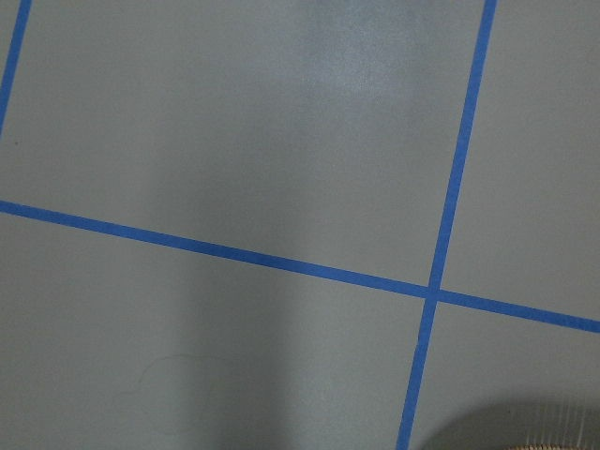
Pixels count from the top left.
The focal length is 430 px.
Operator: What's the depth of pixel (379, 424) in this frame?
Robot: 36.6cm or so.
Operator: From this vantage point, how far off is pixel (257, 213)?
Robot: The camera is 37.3cm from pixel (257, 213).
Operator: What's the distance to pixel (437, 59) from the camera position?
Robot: Somewhere near 37.1cm.
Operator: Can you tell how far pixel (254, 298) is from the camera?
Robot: That's 37.1cm.
